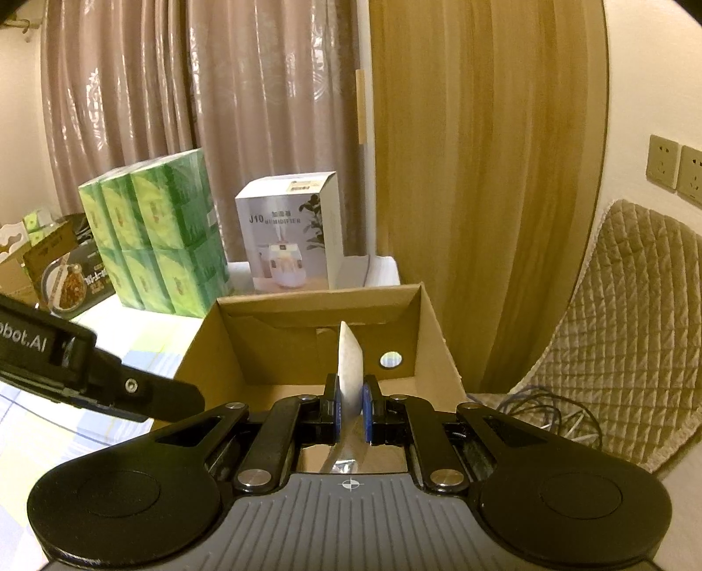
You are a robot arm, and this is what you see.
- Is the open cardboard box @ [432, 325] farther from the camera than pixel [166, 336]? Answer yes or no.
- no
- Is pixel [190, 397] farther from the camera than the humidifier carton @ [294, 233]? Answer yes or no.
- no
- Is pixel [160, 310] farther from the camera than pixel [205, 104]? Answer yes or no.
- no
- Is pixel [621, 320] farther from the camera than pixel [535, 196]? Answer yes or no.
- no
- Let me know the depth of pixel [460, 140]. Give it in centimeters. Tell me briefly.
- Depth: 51.7 cm.
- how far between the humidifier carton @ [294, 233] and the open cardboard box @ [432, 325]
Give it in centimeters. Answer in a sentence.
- It comes to 27.4 cm.
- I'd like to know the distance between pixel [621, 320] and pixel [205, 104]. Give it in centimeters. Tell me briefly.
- Around 158.4 cm, point to point.
